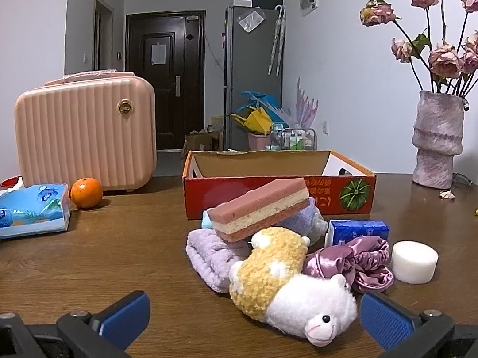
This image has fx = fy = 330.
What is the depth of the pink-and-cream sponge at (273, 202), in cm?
35.3
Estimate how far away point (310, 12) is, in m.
2.125
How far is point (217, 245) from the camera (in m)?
0.360
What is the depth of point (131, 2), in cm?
386.5
